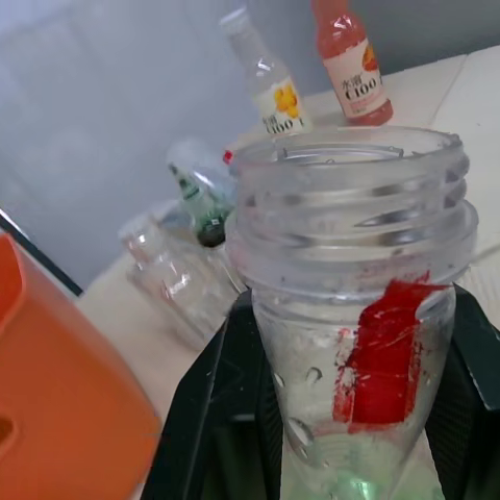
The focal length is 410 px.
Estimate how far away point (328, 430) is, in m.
0.07
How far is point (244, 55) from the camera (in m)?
0.50
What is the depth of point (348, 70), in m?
0.51
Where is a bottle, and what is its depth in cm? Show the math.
Location: (344, 47)
Edges: (327, 70), (373, 51)
Apparent span = sqrt((373 - 327)^2 + (70 - 51)^2) = 50 px
Actual span ≈ 6.6 cm
Depth = focal length * actual span / apparent span = 410 * 6.6 / 50 = 54.1 cm
